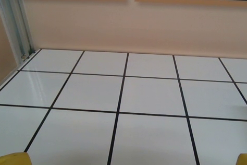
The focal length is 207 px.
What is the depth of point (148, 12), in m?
0.448
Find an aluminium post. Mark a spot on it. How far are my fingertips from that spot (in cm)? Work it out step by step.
Where the fingertips would meet: at (133, 163), depth ~ 9.4 cm
Aluminium post: at (17, 19), depth ~ 45.4 cm
Ahead = object depth - fingertip depth = 45.4 - 9.4 = 36.0 cm
Right of the fingertips ~ -25.3 cm
Down from the fingertips ~ -18.7 cm
Straight-line distance = sqrt(ahead**2 + right**2 + down**2) = sqrt(36.0**2 + (-25.3)**2 + (-18.7)**2) = 47.8 cm
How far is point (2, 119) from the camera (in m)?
0.280
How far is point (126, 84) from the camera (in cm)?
35.7
